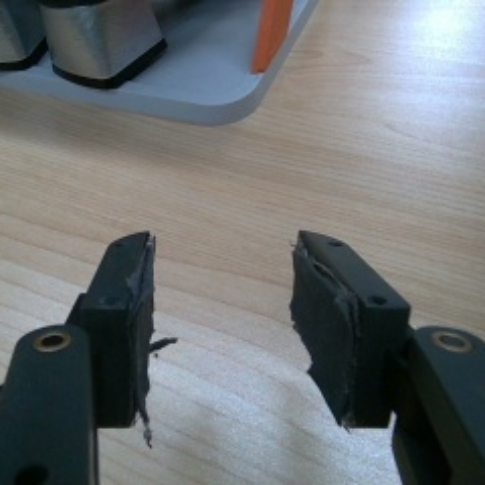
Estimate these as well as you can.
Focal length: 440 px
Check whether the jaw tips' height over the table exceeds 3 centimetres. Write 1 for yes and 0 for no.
1

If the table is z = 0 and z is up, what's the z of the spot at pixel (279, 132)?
about 0 centimetres

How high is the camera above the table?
about 15 centimetres

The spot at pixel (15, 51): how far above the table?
about 2 centimetres

